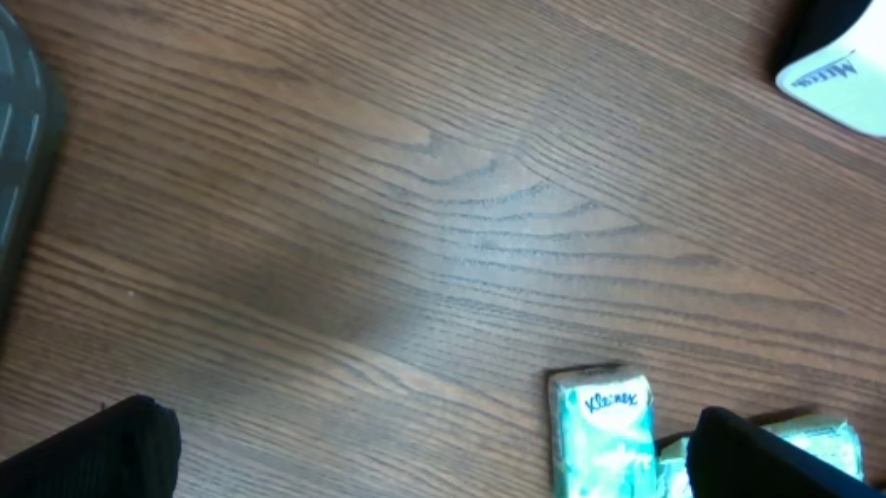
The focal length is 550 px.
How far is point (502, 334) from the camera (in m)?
0.305
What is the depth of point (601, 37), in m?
0.303
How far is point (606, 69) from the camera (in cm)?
30.5
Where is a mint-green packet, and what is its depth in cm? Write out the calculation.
Position in the image: (599, 396)
Edge pixels: (553, 446), (654, 441)
Apparent size = √((654 − 553)² + (446 − 441)²) = 101 px
True size ≈ 5.2 cm
Depth = focal length × true size / apparent size = 550 × 5.2 / 101 = 28.3 cm
